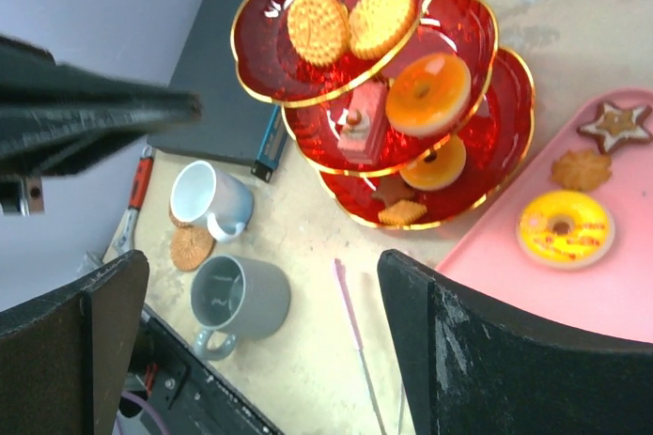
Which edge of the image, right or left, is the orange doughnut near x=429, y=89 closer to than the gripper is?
right

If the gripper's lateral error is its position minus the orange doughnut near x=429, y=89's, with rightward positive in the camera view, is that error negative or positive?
negative

